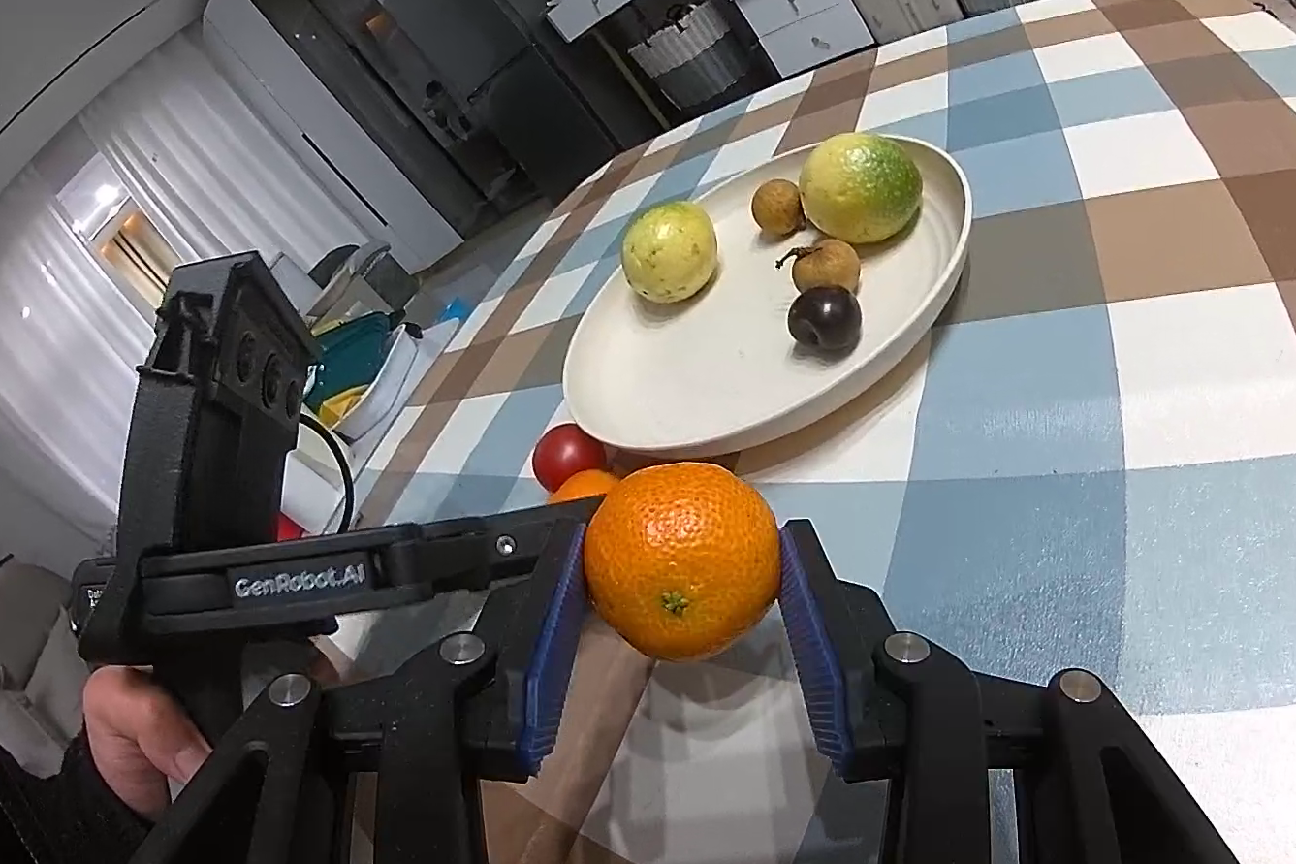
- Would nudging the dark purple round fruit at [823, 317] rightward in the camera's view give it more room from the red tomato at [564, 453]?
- Yes.
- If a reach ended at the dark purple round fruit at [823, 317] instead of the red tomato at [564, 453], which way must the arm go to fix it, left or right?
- Left.
